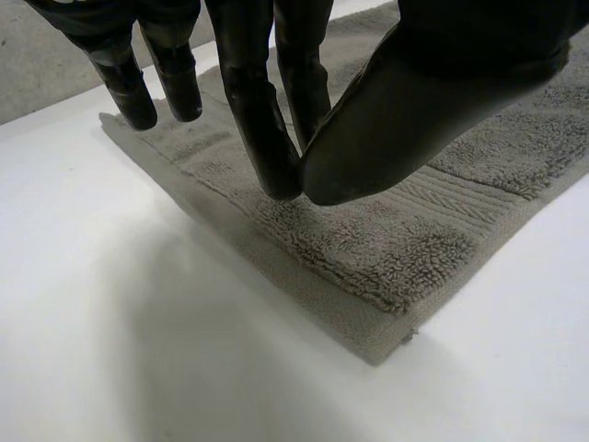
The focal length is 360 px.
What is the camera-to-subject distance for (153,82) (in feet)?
1.783

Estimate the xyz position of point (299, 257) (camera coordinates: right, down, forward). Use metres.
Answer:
(0.002, 0.015, 0.160)

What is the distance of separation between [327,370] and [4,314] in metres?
0.175

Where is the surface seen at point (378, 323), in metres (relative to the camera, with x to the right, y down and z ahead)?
(0.030, 0.035, 0.128)

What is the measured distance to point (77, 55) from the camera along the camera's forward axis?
0.603 metres

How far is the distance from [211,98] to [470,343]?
32.7cm

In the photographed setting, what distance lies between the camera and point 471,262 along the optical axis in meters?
0.138

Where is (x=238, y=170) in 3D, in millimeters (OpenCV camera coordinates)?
(-36, -34, 233)

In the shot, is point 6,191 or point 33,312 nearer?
point 33,312

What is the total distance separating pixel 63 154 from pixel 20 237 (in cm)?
15.0

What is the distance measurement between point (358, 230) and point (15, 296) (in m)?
0.189

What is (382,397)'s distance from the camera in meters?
0.110

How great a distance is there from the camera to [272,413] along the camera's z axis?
0.114 m

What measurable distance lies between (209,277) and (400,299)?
0.286 feet

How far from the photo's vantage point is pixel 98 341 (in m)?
0.157

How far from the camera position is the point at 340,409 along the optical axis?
4.34 inches

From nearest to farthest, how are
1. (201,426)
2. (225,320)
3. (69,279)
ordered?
1. (201,426)
2. (225,320)
3. (69,279)

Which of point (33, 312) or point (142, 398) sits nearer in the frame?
point (142, 398)

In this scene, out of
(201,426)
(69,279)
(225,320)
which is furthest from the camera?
(69,279)

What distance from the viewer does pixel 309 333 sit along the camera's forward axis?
0.436ft

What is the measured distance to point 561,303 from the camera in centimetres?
12.0

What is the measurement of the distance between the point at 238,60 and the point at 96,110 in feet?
1.477

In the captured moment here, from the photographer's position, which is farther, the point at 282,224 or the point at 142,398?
the point at 282,224
